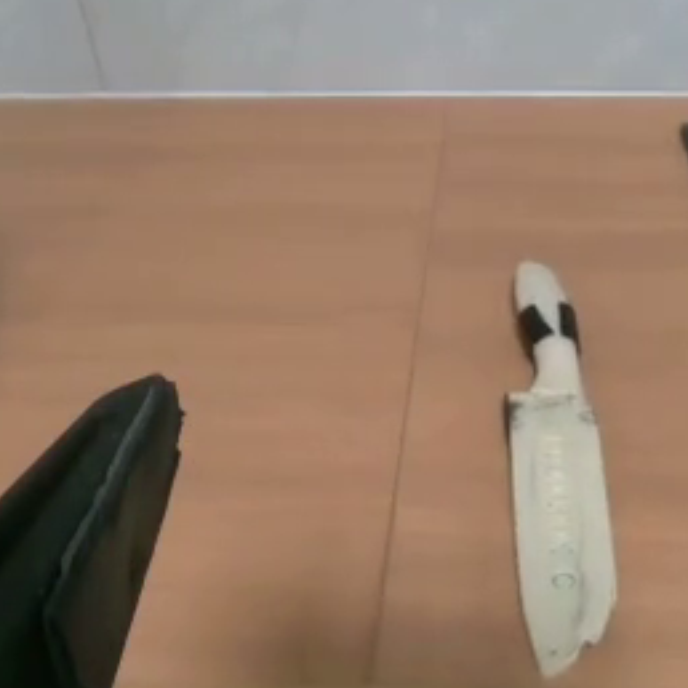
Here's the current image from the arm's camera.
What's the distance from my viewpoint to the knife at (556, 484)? 38.8cm.
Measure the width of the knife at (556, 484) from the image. About 4.2cm, judging by the image.
